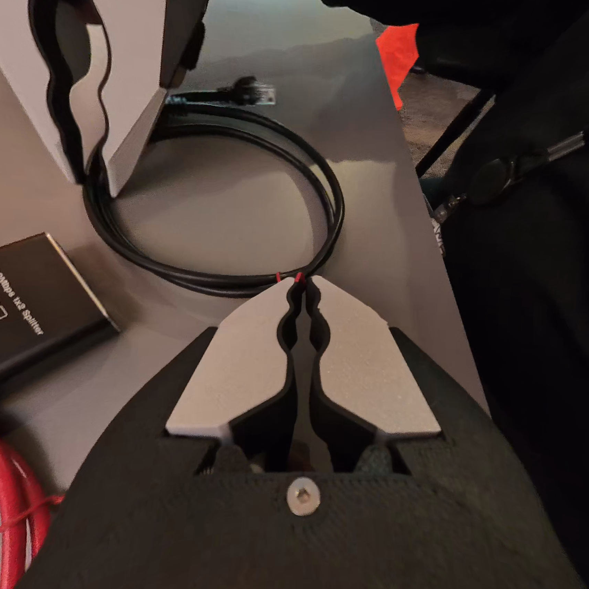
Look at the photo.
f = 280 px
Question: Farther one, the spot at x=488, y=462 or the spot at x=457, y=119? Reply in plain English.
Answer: My answer is the spot at x=457, y=119.

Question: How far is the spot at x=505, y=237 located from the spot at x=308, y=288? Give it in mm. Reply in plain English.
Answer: Roughly 155mm in a straight line.

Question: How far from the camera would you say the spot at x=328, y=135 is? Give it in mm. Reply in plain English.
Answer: Looks like 225mm.

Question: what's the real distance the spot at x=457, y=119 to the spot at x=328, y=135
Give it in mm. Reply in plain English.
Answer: My estimate is 532mm.

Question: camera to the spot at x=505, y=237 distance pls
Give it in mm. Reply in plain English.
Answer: 183mm or so.

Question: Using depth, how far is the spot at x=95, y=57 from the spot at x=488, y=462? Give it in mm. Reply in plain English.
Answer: Approximately 292mm.

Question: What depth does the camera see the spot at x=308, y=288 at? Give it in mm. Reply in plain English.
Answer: Looks like 118mm.

